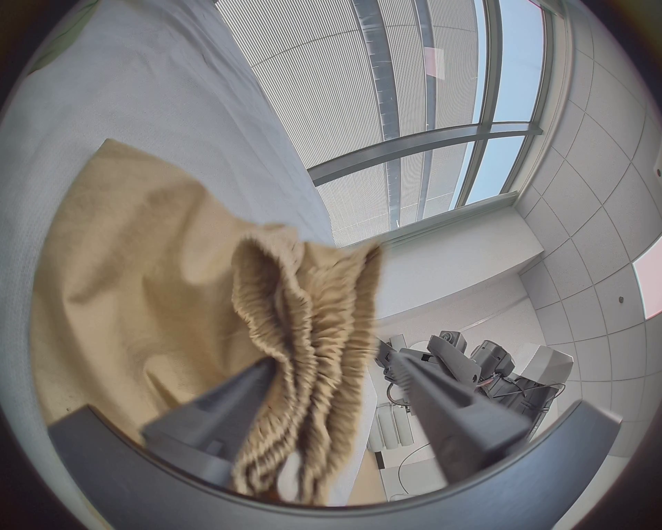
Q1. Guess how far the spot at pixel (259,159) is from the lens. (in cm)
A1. The z-distance from the camera to the spot at pixel (259,159) is 36.3 centimeters.

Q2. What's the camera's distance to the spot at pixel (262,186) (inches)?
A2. Relative to the camera, the spot at pixel (262,186) sits at a depth of 13.6 inches.

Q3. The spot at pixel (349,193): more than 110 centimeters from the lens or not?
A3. yes

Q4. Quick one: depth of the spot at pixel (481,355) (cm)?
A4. Looking through the camera, the spot at pixel (481,355) is about 18.5 centimeters away.

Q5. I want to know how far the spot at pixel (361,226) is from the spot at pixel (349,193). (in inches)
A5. The Euclidean distance from the spot at pixel (361,226) to the spot at pixel (349,193) measures 18.8 inches.

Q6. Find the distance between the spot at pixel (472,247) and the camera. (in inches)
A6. The depth of the spot at pixel (472,247) is 68.0 inches.

